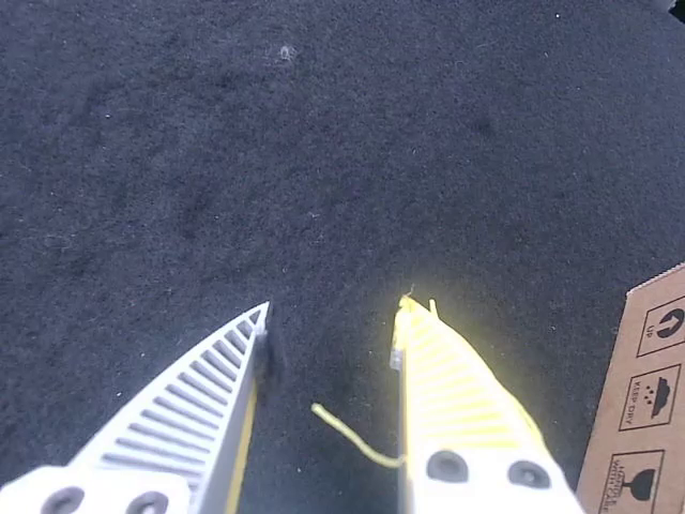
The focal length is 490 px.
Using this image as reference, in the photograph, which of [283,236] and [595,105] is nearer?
[283,236]

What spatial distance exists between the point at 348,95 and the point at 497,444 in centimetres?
17.5

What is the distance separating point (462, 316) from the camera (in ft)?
0.616

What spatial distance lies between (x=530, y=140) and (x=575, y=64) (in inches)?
2.81

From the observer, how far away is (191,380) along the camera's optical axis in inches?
3.94

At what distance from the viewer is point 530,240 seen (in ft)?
0.688

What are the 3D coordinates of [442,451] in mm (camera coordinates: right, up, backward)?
(18, -33, -80)

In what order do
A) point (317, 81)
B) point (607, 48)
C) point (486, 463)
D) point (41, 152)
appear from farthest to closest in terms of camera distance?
point (607, 48) > point (317, 81) > point (41, 152) > point (486, 463)

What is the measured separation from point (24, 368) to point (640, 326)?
0.710 ft

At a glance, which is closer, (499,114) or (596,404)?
(596,404)

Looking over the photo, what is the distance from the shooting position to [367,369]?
171 mm

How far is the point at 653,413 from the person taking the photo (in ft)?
0.514

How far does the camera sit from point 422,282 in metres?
0.190

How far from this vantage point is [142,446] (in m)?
0.084

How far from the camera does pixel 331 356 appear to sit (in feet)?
0.560

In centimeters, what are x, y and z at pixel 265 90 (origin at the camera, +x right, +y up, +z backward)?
(-2.8, 7.1, -21.5)

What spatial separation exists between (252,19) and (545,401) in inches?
8.19

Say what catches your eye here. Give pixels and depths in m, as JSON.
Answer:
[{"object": "box", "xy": [649, 397], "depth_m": 0.162}]
